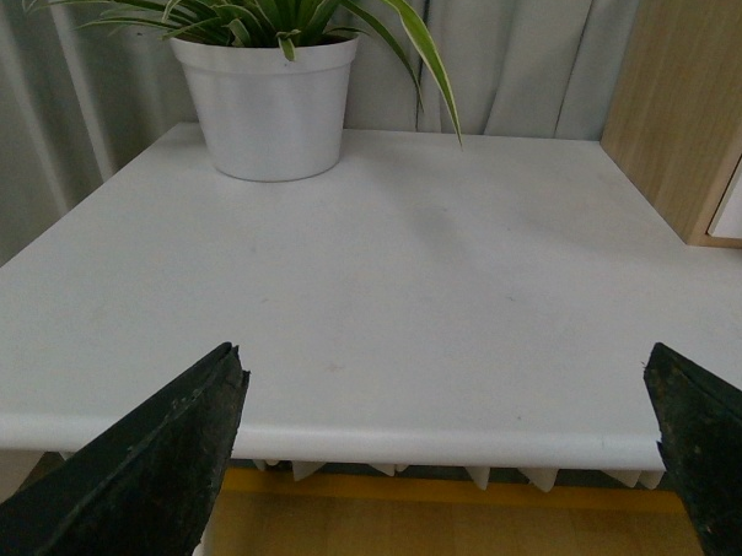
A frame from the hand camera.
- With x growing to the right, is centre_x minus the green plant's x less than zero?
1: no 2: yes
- 1: no
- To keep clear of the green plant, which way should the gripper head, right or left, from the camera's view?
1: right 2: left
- 1: right
